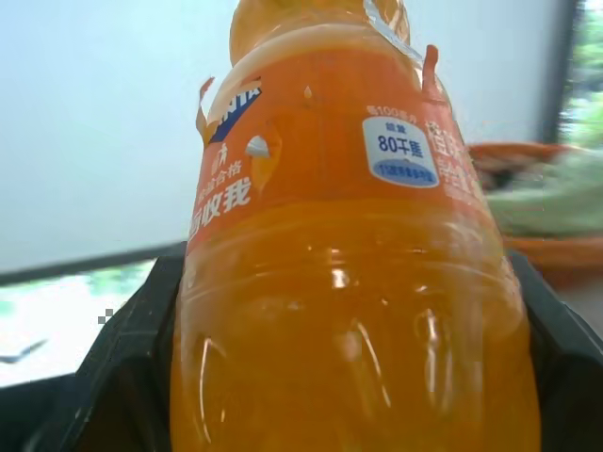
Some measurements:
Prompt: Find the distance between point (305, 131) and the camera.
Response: 0.062m.

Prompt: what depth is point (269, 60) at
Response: 0.073m.

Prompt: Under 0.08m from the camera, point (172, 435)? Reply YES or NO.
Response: YES.

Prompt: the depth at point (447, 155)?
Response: 0.065m.

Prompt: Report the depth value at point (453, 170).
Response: 0.064m.

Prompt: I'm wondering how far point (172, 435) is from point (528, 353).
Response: 0.060m.

